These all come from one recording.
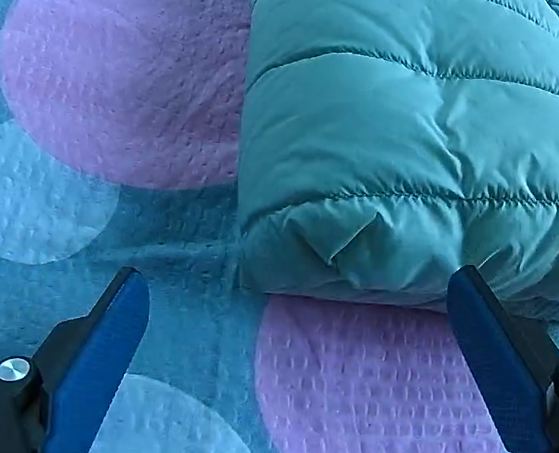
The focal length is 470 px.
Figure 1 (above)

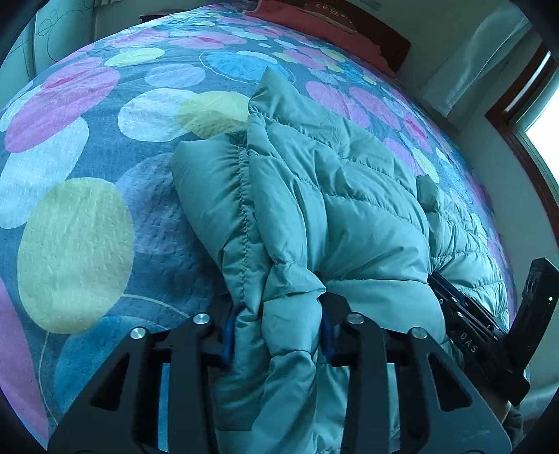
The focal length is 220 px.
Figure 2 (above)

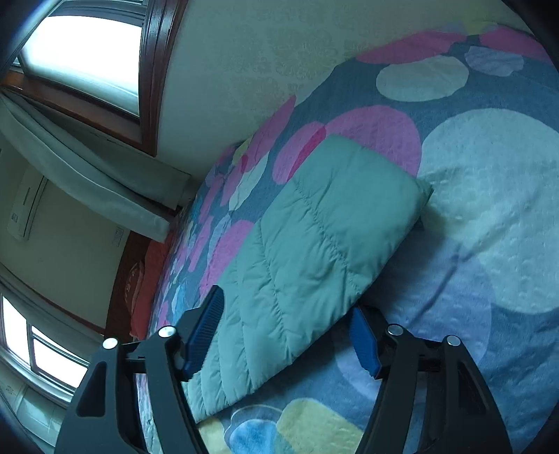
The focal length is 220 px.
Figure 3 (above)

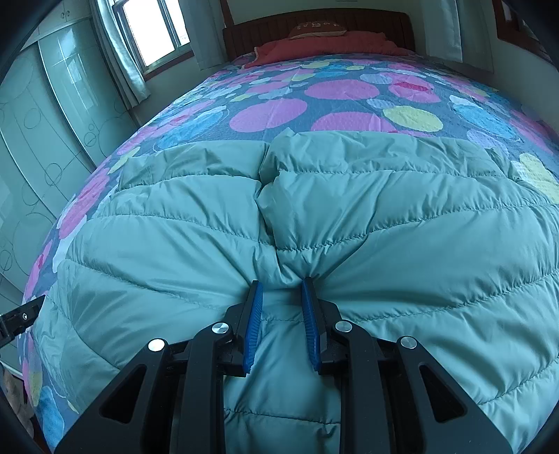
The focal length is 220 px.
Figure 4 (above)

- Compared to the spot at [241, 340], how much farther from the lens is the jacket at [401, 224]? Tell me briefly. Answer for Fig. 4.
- by 3.2 cm
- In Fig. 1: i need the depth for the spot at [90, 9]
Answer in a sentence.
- I'd say 20.1 cm.
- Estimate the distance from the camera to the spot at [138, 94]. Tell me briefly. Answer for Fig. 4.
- Estimated at 143.8 cm.
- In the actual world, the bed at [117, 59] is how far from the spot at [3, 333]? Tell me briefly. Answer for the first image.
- Roughly 12.9 cm.
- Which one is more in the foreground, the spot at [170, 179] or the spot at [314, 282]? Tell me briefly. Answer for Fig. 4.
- Looks like the spot at [314, 282].
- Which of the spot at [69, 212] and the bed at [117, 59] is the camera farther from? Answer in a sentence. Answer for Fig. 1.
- The bed at [117, 59], it's more distant.
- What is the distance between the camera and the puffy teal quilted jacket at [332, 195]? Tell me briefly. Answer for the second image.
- Estimated at 12.6 cm.
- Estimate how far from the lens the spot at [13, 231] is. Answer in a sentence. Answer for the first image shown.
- The camera is 14.7 cm from the spot at [13, 231].
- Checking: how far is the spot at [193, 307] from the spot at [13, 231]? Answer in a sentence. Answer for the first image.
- The distance is about 7.0 cm.
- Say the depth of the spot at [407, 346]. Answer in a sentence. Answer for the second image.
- The spot at [407, 346] sits about 6.1 cm away.
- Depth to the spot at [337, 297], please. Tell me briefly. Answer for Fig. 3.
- Estimated at 9.2 cm.
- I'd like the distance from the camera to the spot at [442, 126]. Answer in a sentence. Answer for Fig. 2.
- The camera is 85.4 cm from the spot at [442, 126].
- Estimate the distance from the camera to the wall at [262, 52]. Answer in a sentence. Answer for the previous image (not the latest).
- I'd estimate 26.1 cm.
